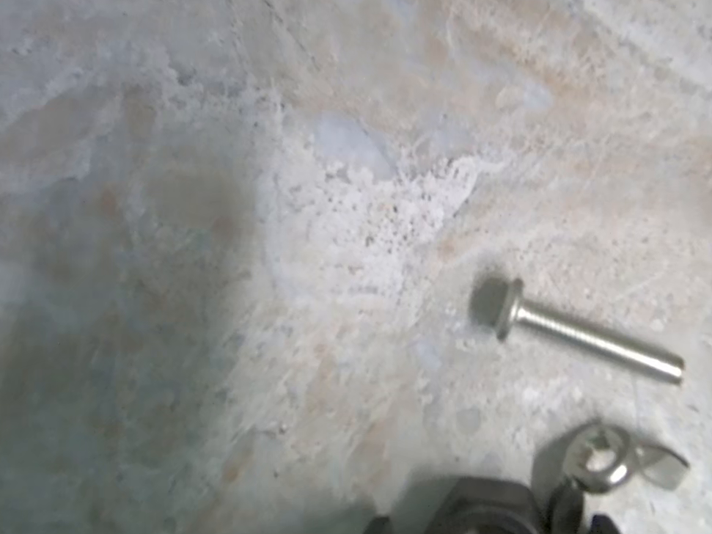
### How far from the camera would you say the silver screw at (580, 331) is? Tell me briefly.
Maybe 3.5 inches.

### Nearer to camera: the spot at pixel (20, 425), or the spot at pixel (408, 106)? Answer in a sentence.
The nearer one is the spot at pixel (408, 106).

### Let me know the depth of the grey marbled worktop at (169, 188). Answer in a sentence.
The grey marbled worktop at (169, 188) sits about 4.8 inches away.

